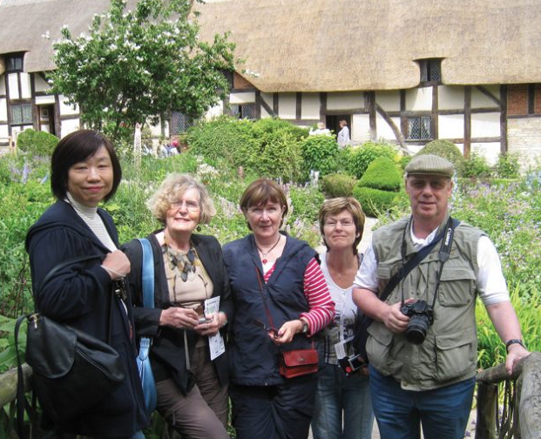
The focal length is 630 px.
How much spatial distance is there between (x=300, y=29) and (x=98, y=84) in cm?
768

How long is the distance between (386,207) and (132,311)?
31.2ft

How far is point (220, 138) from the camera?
47.9 ft

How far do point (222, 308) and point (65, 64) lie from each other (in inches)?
525

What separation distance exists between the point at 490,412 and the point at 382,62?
16.3 metres

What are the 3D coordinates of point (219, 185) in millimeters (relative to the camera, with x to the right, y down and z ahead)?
(-731, -486, 9106)

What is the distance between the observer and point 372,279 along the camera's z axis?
8.56 feet

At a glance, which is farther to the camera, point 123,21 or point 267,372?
point 123,21

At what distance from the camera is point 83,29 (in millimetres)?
21615

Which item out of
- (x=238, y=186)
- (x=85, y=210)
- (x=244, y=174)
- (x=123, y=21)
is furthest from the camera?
(x=123, y=21)

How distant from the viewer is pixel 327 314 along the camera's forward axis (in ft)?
9.28

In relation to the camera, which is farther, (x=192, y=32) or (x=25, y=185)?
(x=192, y=32)

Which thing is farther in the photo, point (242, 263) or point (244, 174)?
point (244, 174)

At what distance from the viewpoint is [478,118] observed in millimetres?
17716

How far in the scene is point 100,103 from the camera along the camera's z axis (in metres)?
14.8

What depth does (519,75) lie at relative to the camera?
1666 centimetres

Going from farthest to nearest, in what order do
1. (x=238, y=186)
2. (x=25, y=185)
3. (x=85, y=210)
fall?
(x=238, y=186), (x=25, y=185), (x=85, y=210)

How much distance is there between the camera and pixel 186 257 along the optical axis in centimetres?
268

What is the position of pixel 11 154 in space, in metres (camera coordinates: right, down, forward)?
(-5.76, -1.45, 14.10)

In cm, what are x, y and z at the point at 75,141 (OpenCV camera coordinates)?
(-67, -27, 216)

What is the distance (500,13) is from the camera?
1789 cm

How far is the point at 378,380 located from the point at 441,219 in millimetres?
705

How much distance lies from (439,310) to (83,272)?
129cm
